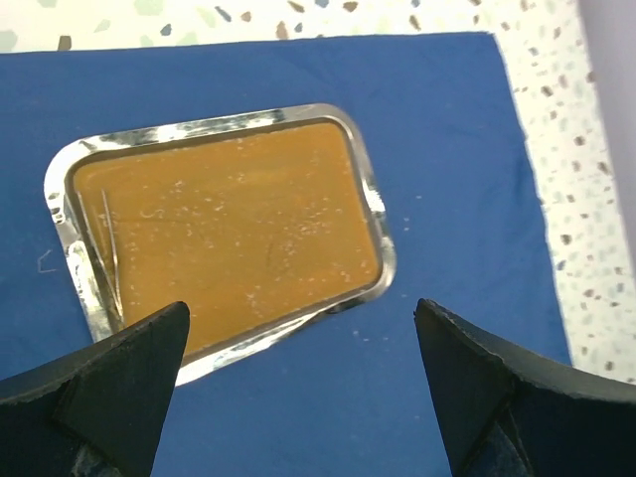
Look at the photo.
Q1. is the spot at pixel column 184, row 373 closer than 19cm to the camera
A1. No

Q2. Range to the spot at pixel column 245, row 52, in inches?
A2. 13.2in or so.

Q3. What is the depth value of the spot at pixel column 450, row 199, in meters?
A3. That's 0.429m.

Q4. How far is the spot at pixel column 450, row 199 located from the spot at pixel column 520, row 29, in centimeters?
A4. Roughly 27.6cm in a straight line.

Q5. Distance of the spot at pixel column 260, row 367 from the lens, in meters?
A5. It's about 0.322m away.

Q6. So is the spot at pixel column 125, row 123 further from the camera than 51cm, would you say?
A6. No

